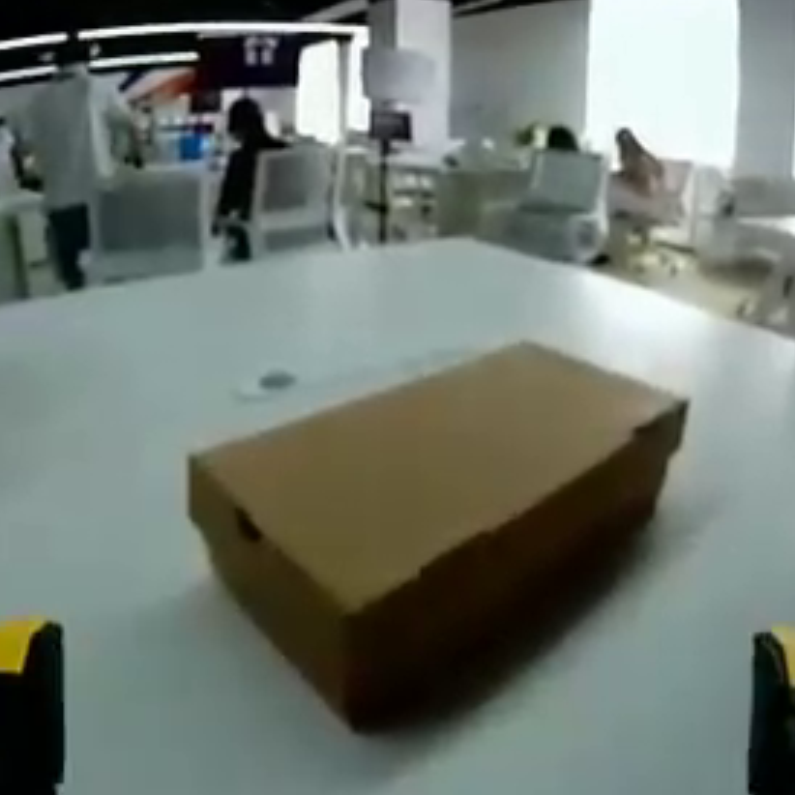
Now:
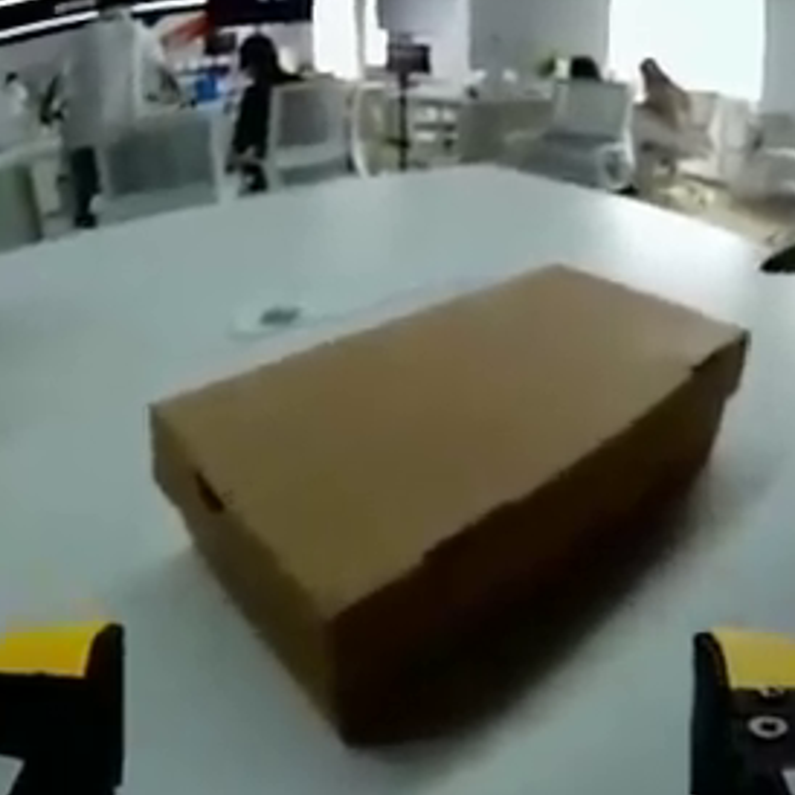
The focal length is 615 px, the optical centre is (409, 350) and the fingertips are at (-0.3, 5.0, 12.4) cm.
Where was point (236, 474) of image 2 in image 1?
[268, 510]
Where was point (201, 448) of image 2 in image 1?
[238, 490]
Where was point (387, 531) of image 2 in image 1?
[391, 551]
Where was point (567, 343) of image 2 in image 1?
[531, 409]
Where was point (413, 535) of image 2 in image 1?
[412, 554]
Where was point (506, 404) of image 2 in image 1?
[477, 463]
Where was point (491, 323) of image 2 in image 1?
[467, 392]
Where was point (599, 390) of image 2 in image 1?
[559, 446]
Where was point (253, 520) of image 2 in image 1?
[286, 546]
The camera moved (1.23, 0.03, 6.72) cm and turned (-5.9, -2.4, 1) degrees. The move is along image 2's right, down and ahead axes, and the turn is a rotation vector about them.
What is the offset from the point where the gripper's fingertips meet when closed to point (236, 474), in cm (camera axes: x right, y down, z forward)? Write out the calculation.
Same point in image 1: (268, 510)
Lens distortion: small
Without the rotation = (268, 510) rotated by (5.9, 2.4, -1) degrees = (300, 445)
Parallax in x = 300 − 236 = 64 px
Pixels from centre = 300 − 409 = -109 px
Depth = (focal length × move right − pixels from centre × move ahead) ÷ parallax = (615 × 1.23 − (-109) × 6.72) ÷ 64 = (756.45 − (-732.48)) ÷ 64 = 1488.93 ÷ 64 = 23.3 cm
Right of the camera ≈ -6.9 cm
Down from the camera ≈ 4.9 cm
From the fingertips = (right, down, depth) − fingertips = (-6.9, 4.9, 23.3) − (-0.3, 5.0, 12.4) = (-6.6, -0.1, 10.9) cm
If I closed now, would that point be between the fingertips? no
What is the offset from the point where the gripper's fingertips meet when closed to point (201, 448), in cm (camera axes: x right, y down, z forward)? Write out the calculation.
Same point in image 1: (238, 490)
Lens distortion: small
Without the rotation = (238, 490) rotated by (5.9, 2.4, -1) degrees = (270, 426)
Parallax in x = 270 − 201 = 69 px
Pixels from centre = 270 − 409 = -139 px
Depth = (focal length × move right − pixels from centre × move ahead) ÷ parallax = (615 × 1.23 − (-139) × 6.72) ÷ 69 = (756.45 − (-934.08)) ÷ 69 = 1690.53 ÷ 69 = 24.5 cm
Right of the camera ≈ -8.7 cm
Down from the camera ≈ 4.1 cm
From the fingertips = (right, down, depth) − fingertips = (-8.7, 4.1, 24.5) − (-0.3, 5.0, 12.4) = (-8.4, -0.9, 12.1) cm
If I closed now, would that point be between the fingertips? no
